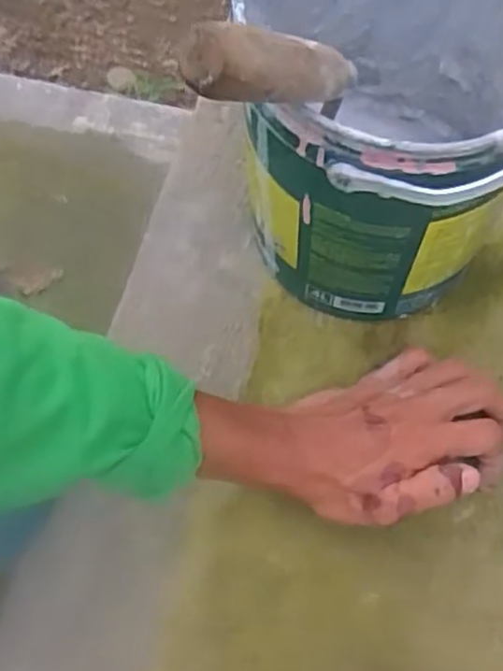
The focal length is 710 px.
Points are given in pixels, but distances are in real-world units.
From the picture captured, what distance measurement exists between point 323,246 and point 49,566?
0.253 meters

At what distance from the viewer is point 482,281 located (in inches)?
19.50

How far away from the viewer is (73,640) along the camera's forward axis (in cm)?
42.7

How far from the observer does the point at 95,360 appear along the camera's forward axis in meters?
0.345

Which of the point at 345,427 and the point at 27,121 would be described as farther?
the point at 27,121

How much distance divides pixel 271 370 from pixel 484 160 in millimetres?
219

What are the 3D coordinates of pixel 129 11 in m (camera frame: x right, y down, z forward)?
(-0.236, -0.633, 1.427)

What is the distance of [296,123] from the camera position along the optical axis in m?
0.314

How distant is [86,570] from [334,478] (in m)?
0.162

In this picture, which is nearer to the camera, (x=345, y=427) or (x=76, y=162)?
(x=345, y=427)

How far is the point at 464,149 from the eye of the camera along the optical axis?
0.303m

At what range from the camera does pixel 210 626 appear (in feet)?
1.411

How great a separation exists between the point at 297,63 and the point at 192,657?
0.337 meters

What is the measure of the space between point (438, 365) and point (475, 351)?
5.1 centimetres

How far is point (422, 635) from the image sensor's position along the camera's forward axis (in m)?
0.420

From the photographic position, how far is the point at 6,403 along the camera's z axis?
315mm

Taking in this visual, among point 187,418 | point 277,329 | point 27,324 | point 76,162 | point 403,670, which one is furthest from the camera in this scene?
point 76,162

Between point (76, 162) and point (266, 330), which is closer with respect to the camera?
point (266, 330)

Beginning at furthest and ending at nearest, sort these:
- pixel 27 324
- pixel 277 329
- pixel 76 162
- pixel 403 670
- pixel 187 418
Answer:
pixel 76 162, pixel 277 329, pixel 403 670, pixel 187 418, pixel 27 324

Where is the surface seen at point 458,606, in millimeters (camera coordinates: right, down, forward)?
(126, 166, 425)

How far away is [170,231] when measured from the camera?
0.509 m

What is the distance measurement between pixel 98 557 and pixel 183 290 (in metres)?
0.183

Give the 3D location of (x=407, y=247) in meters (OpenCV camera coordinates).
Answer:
(0.084, -0.048, 0.382)
